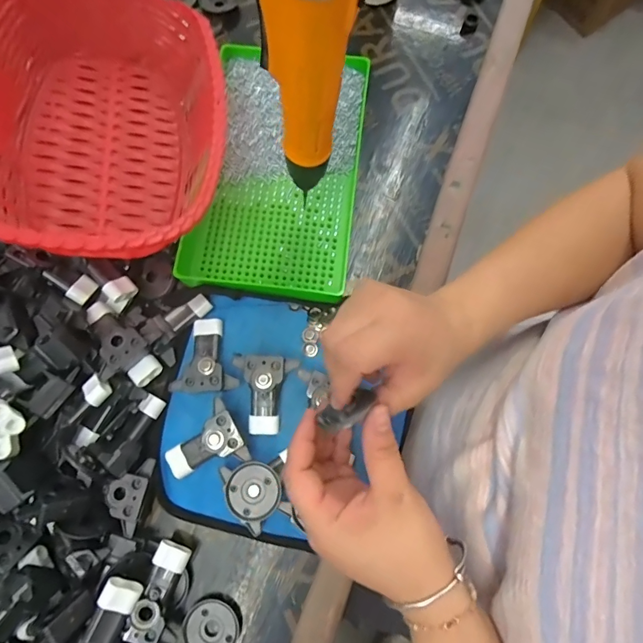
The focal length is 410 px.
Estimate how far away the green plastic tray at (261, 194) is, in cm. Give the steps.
Opposite edges: (254, 45), (227, 288)
Actual span: about 23.1 cm
Span in pixels = sqrt((254 - 227)^2 + (288 - 45)^2) = 244 px
Distance from the camera = focal length * actual span / span in pixels = 410 * 23.1 / 244 = 38.8 cm
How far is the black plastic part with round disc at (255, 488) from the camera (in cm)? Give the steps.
Opposite edges: (255, 460), (255, 537)
Actual span: about 6.2 cm
Span in pixels = 537 - 460 = 77 px
Distance from the camera = focal length * actual span / span in pixels = 410 * 6.2 / 77 = 33.0 cm
